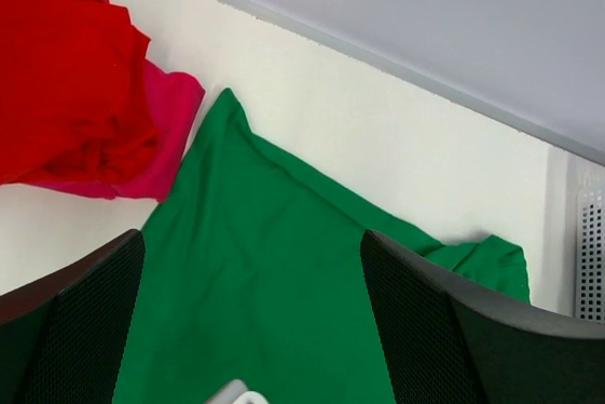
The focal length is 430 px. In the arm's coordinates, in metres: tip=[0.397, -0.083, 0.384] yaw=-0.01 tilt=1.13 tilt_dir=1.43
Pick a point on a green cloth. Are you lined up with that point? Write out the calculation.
Green cloth: pixel (253, 296)
Spot straight below the gripper: (170, 276)
Gap right in the image ≈ 0.100 m
Gap up in the image ≈ -0.023 m
Image right, in the arm's axes = (cos(yaw), sin(yaw)) = (cos(-0.01), sin(-0.01)) = (1.000, -0.010)
Image up, in the arm's axes = (-sin(yaw), cos(yaw)) = (0.010, 1.000)
Move = gap right × image right + gap up × image up = 0.100 × (1.000, -0.010) + (-0.023) × (0.010, 1.000) = (0.100, -0.024) m
Target = tip + move = (0.397, -0.083) + (0.100, -0.024) = (0.497, -0.107) m
Distance to move = √(0.100² + (-0.024)²) = 0.103 m
Lined up (within 0.02 m)? 0.103 ≥ 0.02, so no
